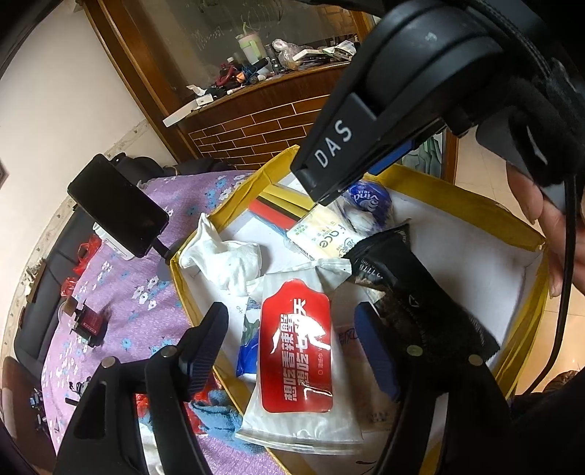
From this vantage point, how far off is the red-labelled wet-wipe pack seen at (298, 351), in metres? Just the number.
0.112
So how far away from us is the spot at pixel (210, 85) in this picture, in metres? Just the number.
0.977
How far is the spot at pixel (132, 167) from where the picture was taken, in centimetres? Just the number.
119.2
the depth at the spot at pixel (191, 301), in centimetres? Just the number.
21.2
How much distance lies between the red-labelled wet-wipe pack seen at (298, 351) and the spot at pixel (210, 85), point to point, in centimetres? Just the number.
138.3
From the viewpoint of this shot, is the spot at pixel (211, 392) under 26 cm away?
yes
